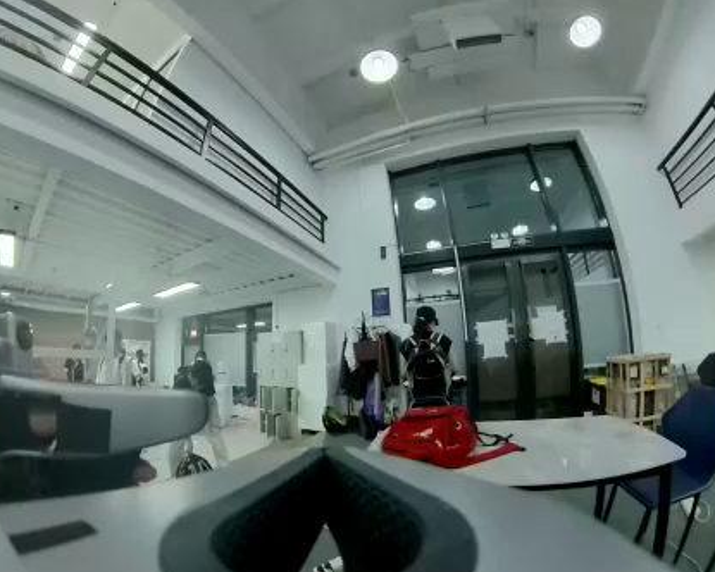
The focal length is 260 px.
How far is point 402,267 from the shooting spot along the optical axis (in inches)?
169.80

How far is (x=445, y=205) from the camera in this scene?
4.357m

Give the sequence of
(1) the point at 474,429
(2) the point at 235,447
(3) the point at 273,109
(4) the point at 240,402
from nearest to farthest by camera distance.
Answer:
(1) the point at 474,429
(2) the point at 235,447
(3) the point at 273,109
(4) the point at 240,402

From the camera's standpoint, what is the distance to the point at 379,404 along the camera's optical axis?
3.137 metres

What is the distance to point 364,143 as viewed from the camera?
14.136 feet

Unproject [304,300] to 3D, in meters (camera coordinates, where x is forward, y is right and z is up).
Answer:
(4.456, -0.927, -0.248)

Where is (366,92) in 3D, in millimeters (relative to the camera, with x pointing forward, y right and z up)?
(4201, 223, 3472)

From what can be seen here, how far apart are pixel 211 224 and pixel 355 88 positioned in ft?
12.329

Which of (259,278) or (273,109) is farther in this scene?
(259,278)

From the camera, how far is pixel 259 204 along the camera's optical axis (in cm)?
261.8

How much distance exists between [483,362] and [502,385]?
1.404 ft

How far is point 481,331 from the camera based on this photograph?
367.9cm

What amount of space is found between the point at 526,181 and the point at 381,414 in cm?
434.6

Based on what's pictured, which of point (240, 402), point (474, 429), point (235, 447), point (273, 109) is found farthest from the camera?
point (240, 402)

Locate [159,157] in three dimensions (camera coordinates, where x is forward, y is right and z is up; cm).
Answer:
(162.3, -150.5, 106.3)

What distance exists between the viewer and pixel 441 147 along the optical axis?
422.3cm

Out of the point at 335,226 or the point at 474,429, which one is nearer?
the point at 474,429

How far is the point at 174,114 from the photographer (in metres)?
2.090

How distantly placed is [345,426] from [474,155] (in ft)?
16.236

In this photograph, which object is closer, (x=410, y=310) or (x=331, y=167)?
(x=410, y=310)

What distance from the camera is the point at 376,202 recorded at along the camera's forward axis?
4.446 metres

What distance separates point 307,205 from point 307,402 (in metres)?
3.156

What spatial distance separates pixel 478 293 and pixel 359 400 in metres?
2.368
